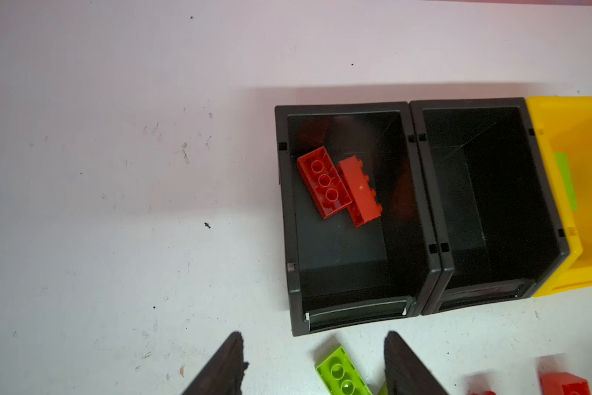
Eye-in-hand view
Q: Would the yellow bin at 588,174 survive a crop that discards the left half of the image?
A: Yes.
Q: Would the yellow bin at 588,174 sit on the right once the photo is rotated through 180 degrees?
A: No.
